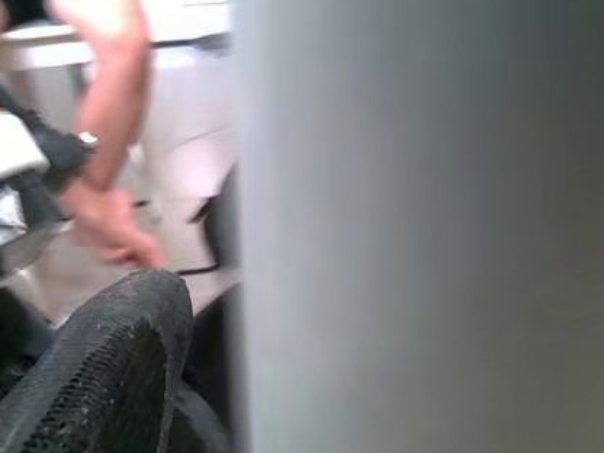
**I want to know how far the leg at <494, 225> is from the camera. (Unit: cm)**
around 5.6 centimetres

**What's the distance to the spot at <588, 66> from the camera position? (Unit: cm)**
around 4.9 centimetres

**Please identify which of the spot at <92, 3> and the spot at <151, 433> is nearest the camera.**
the spot at <151, 433>

**Guess how far the spot at <102, 392> is from the lens. (Unit: cm)**
around 6.8 centimetres

**quick check: the spot at <9, 314> or the spot at <167, 411> closer to cam?**
the spot at <167, 411>

**Please report the distance between the lens and the spot at <64, 22>. (Unit: cm)**
around 91.6 centimetres

**Estimate, in the real 3D scene, the distance from the spot at <151, 433> to the leg at <494, 225>. (Unit: cm)**
around 5.1 centimetres

